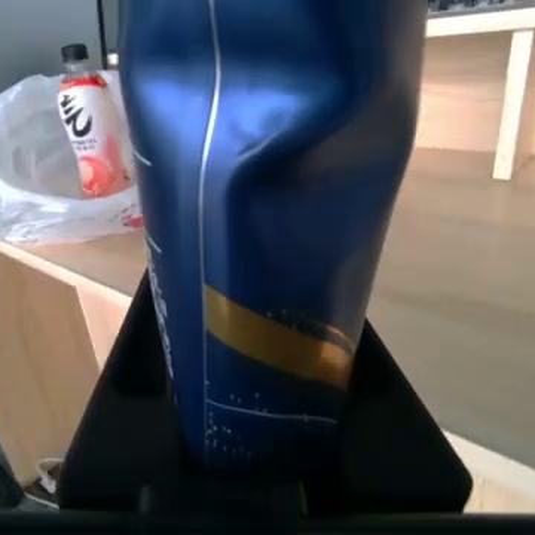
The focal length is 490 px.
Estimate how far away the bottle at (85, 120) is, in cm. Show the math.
True span ≈ 6.5 cm
Endpoints: (65, 127), (116, 112)
Span in the image = √((116 - 65)² + (127 - 112)²) = 53 px
Distance = focal length · true span / span in the image = 490 · 6.5 / 53 = 60.1 cm
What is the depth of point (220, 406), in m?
0.067
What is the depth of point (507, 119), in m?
0.521
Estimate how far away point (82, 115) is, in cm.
57.8
